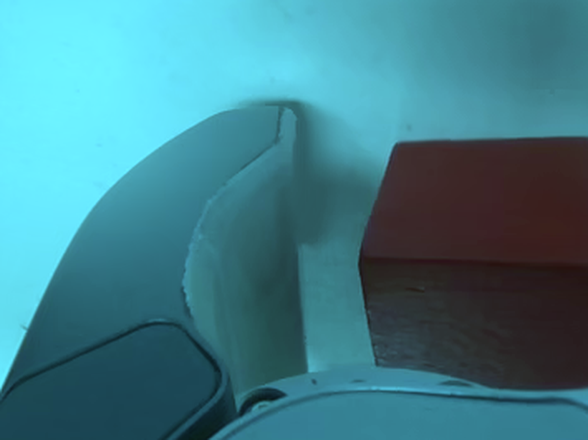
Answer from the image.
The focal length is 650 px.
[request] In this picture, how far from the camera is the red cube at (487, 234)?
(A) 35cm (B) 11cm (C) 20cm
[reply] (B)
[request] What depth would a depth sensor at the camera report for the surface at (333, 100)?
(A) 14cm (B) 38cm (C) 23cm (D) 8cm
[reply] (A)
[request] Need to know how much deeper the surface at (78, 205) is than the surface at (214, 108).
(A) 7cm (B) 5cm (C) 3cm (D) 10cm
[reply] (C)
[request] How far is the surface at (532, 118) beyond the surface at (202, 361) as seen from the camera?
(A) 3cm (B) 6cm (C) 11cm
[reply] (B)
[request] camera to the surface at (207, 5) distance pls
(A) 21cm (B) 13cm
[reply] (B)
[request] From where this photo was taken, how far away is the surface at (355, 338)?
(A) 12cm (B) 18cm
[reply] (B)
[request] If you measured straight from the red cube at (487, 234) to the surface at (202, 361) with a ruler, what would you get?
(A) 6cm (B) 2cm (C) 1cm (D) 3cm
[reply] (A)
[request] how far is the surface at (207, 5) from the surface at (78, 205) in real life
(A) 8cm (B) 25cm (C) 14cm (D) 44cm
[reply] (A)
